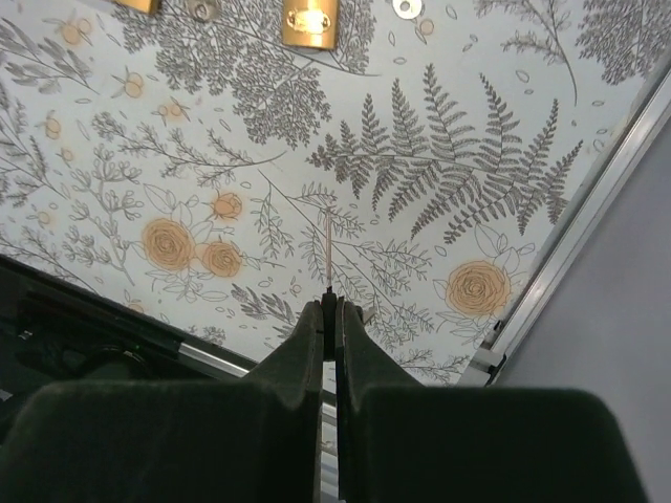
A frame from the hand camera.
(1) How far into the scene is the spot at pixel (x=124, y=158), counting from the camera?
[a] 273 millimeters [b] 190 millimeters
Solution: a
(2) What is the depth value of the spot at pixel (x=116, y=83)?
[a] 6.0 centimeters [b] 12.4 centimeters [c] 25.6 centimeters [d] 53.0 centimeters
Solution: c
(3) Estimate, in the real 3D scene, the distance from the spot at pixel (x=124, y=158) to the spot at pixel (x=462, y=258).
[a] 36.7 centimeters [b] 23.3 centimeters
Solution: b
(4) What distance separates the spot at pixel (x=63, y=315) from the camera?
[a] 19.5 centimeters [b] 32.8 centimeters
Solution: b
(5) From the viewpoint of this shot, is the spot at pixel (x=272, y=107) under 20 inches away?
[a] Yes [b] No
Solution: a
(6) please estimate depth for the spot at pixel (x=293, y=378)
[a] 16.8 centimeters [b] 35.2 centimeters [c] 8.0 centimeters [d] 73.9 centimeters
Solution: c
